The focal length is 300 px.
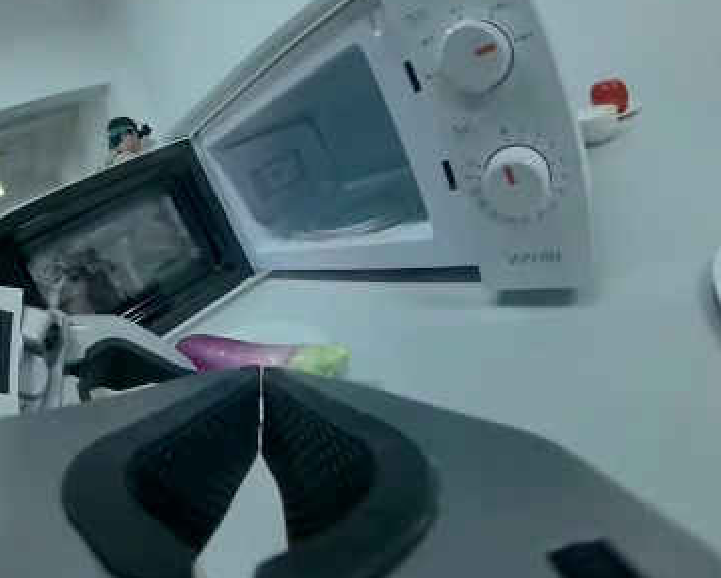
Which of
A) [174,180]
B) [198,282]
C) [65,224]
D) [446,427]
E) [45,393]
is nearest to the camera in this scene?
[446,427]

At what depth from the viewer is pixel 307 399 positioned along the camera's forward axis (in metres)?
0.089

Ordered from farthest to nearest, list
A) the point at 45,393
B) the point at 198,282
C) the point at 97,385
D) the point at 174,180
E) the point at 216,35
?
the point at 216,35
the point at 198,282
the point at 174,180
the point at 97,385
the point at 45,393

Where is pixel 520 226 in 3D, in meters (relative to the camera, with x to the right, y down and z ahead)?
(0.108, -0.037, 0.201)

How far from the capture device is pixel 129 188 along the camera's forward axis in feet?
1.007

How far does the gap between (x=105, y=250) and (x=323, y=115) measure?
17.95 inches

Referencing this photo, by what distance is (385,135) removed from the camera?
0.511m

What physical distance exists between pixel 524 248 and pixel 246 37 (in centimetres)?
169.4

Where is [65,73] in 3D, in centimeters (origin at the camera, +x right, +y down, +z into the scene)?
(-216.0, -159.2, 120.2)

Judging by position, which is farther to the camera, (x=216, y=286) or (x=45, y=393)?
(x=216, y=286)

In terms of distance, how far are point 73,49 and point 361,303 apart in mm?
2984

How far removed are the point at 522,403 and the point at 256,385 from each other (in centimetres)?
15.3

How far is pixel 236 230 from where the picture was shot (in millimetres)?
432

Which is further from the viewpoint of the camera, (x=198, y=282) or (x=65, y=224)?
(x=198, y=282)

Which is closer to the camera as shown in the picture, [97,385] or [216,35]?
[97,385]

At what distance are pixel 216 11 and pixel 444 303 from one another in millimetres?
1868

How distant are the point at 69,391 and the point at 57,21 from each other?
123.71 inches

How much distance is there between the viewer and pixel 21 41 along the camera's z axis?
32.55 inches

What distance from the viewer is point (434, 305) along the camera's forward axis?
0.934 feet

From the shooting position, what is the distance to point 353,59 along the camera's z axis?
215 mm

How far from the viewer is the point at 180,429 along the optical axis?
0.211 feet

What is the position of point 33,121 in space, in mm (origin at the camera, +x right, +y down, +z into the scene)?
(-3963, -1952, 1954)

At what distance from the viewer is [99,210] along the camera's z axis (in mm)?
282
